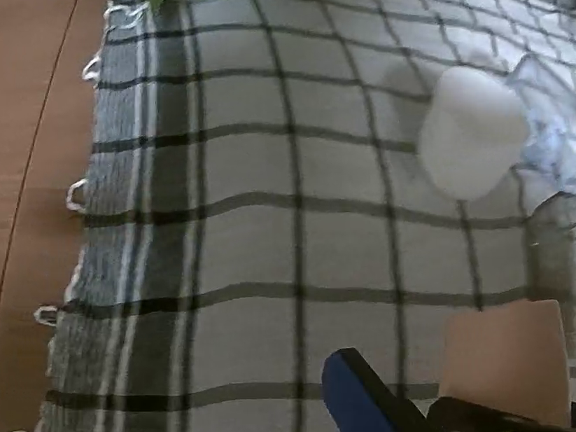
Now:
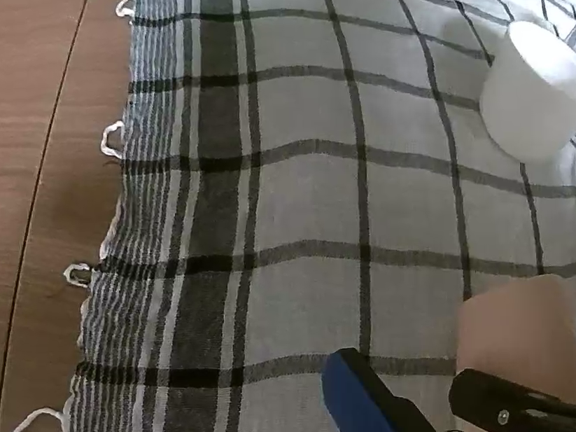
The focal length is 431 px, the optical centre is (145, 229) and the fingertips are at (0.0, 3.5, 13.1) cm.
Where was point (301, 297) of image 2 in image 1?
[240, 332]
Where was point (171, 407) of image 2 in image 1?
[127, 429]
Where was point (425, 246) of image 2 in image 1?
[360, 283]
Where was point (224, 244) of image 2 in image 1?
[172, 288]
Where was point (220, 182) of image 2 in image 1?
[170, 233]
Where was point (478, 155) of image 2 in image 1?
[414, 196]
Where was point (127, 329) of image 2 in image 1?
[88, 361]
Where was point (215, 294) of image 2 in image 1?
[164, 331]
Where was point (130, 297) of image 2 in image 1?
[91, 334]
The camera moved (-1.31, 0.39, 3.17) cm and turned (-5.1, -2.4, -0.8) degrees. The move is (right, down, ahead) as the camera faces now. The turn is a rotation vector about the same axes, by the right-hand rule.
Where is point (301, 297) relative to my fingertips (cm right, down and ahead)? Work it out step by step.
Same point in image 1: (240, 332)
Lens distortion: too large to triangulate
Depth by eye: about 18.7 cm
Right of the camera: about 7.1 cm
Down from the camera: about 3.1 cm
Offset = (right, down, depth) - fingertips = (7.1, 3.1, 18.7) - (0.0, 3.5, 13.1) = (7.1, -0.4, 5.6) cm
Would the fingertips close on that exact spot? no
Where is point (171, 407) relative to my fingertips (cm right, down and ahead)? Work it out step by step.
Same point in image 1: (127, 429)
Lens distortion: too large to triangulate
Depth by eye: about 18.0 cm
Right of the camera: about 1.1 cm
Down from the camera: about 7.9 cm
Offset = (right, down, depth) - fingertips = (1.1, 7.9, 18.0) - (0.0, 3.5, 13.1) = (1.1, 4.4, 4.9) cm
Would the fingertips close on that exact spot? no
